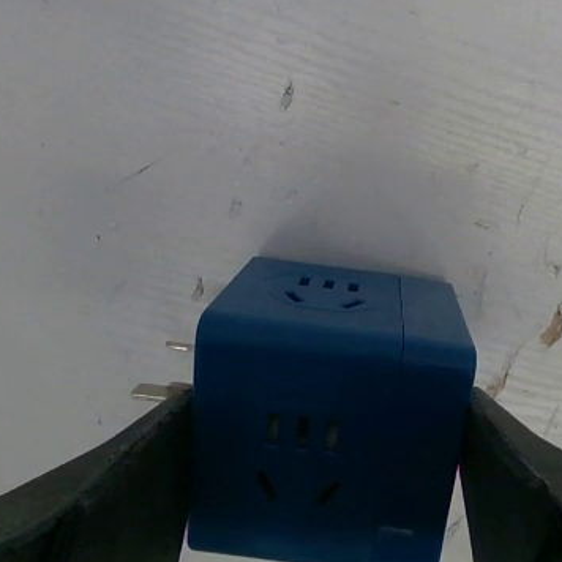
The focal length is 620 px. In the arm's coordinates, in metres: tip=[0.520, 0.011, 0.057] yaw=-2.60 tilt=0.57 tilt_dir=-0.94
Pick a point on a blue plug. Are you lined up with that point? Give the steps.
Blue plug: pixel (335, 373)
Going straight down, the gripper lands at: (331, 393)
Gap right in the picture ≈ 0.003 m
Gap up in the picture ≈ 0.015 m
Picture right, in the arm's axes = (cos(yaw), sin(yaw)) = (cos(-2.60), sin(-2.60)) = (-0.857, -0.516)
Picture up, in the arm's axes = (-sin(yaw), cos(yaw)) = (0.516, -0.857)
Move = gap right * picture right + gap up * picture up = 0.003 * (-0.857, -0.516) + 0.015 * (0.516, -0.857) = (0.005, -0.014) m
Goal = tip + move = (0.520, 0.011) + (0.005, -0.014) = (0.525, -0.003) m
Length of the move = sqrt(0.005^2 + (-0.014)^2) = 0.015 m
Lined up (within 0.02 m)? 0.015 < 0.02, so yes
